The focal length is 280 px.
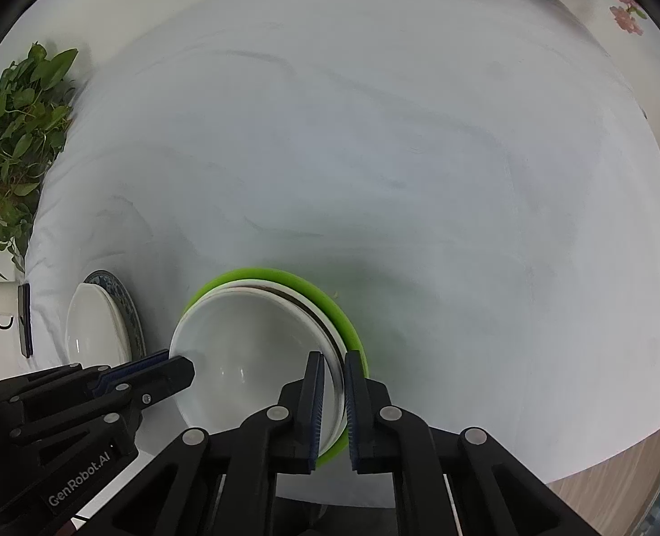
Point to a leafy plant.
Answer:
(14,123)

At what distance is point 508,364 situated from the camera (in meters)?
0.176

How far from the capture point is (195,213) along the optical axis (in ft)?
0.861

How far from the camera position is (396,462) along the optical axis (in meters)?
0.061

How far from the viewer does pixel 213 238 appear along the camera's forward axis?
252 mm

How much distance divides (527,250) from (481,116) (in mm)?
133

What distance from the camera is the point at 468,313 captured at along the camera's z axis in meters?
0.192

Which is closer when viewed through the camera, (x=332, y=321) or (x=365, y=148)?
(x=332, y=321)

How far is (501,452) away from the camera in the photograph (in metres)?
0.053

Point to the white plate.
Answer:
(93, 326)

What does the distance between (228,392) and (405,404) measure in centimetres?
13.2

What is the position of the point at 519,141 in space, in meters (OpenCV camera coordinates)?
(0.174, -0.122, 0.196)

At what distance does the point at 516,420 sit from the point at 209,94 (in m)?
0.478

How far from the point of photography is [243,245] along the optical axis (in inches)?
9.58

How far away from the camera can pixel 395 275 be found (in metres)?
0.210

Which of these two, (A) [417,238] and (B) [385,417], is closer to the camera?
(B) [385,417]

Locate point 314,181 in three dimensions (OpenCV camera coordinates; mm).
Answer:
(-14, -75, 236)

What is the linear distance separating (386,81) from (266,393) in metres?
0.292

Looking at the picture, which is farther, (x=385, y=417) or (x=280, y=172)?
(x=280, y=172)

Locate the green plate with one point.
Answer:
(347, 326)
